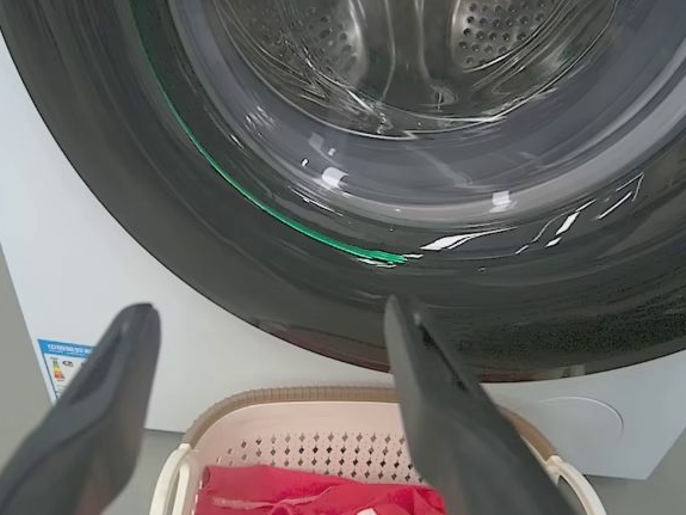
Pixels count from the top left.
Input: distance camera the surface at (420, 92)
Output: 360 mm
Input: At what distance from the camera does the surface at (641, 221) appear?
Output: 354 mm
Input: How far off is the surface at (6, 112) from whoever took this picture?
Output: 347 mm
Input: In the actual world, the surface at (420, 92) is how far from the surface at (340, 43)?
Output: 58 mm
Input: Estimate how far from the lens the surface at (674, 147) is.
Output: 331 mm
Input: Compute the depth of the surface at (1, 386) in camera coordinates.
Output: 575 mm
